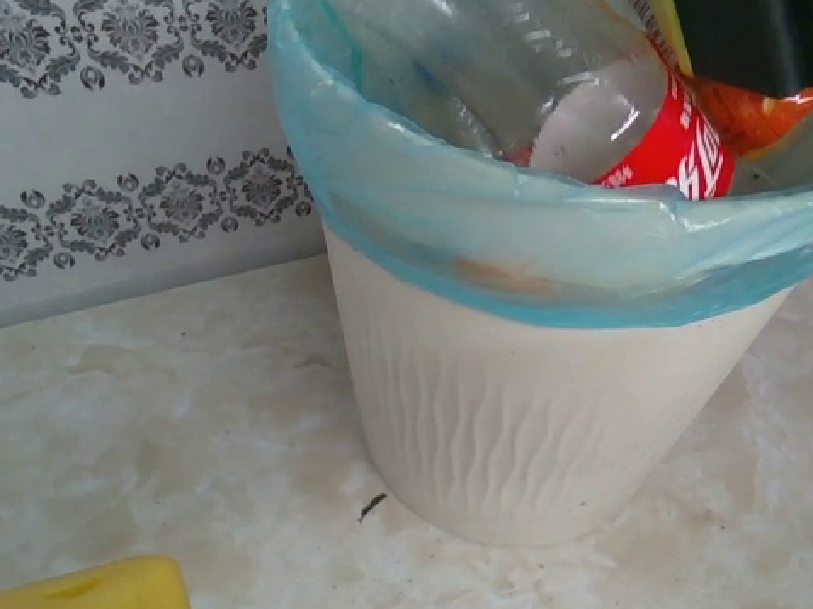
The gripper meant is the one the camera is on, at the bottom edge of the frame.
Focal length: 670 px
What's the camera depth reading for the bin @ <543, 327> (centimetres)? Digits only.
24.3

how far r the fingers from the bottle @ <562, 77>
[centimetres] Digits only.
21.2

Starting from the current fingertip position, how should the arm move in the gripper frame to reach the red label (centimetres)?
6.2 to the right; 3.0 up; 18.1 forward

